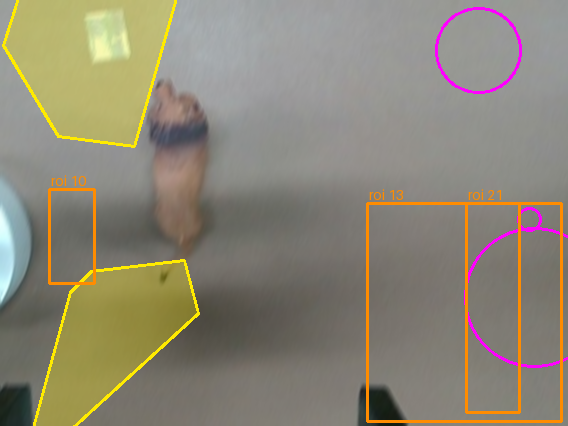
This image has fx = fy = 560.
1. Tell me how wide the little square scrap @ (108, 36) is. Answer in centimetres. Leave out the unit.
2.5
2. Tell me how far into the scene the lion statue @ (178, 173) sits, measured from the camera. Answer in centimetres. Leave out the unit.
31.1
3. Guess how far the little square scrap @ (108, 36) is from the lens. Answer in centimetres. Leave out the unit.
34.9
